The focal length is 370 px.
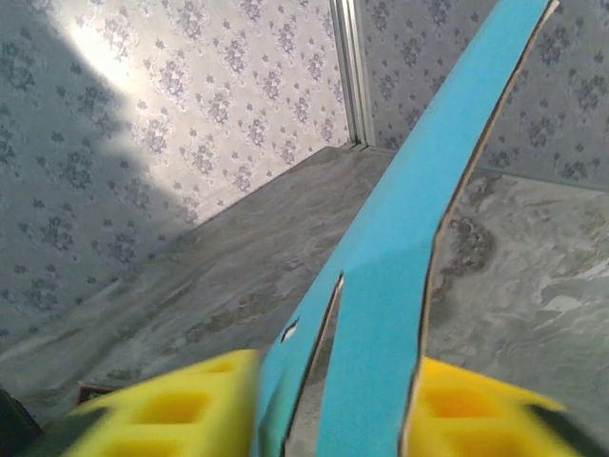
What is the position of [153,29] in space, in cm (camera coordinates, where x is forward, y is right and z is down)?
(51.0, -21.4, -27.4)

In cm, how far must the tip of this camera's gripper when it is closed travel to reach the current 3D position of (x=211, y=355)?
33.8

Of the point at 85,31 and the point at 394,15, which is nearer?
the point at 85,31

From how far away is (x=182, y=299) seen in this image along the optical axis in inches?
19.02

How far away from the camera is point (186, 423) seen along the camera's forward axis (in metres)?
0.065

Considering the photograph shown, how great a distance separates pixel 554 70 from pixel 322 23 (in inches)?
16.14

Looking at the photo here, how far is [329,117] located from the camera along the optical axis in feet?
2.607

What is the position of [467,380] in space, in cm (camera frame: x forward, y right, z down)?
(7.1, 3.0, 2.9)

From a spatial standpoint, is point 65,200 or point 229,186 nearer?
point 65,200

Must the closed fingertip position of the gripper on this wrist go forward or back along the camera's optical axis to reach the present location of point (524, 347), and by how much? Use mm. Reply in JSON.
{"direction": "forward", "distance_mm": 240}

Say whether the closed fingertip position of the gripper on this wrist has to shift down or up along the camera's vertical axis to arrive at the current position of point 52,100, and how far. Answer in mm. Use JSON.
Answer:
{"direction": "up", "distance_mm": 192}

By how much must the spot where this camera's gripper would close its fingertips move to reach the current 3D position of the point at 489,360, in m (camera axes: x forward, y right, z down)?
(0.237, 0.159, 0.082)

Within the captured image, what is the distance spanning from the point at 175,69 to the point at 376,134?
460 mm

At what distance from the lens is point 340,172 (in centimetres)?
69.2

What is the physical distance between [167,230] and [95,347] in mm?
213

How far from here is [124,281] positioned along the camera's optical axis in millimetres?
542

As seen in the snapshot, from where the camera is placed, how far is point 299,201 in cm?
63.3

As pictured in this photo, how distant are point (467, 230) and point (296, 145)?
1.282ft

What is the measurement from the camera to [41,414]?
37.7cm

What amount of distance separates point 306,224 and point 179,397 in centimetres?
50.3

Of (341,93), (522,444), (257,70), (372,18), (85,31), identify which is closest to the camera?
(522,444)

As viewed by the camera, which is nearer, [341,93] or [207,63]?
[207,63]

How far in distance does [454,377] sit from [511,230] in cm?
45.3

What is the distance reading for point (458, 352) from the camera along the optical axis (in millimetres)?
342

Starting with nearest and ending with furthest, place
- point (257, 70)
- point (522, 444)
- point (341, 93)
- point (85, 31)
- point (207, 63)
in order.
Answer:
point (522, 444) → point (85, 31) → point (207, 63) → point (257, 70) → point (341, 93)

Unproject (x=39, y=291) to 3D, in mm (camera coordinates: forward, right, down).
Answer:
(493, -360, 84)

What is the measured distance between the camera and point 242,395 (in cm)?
7.7
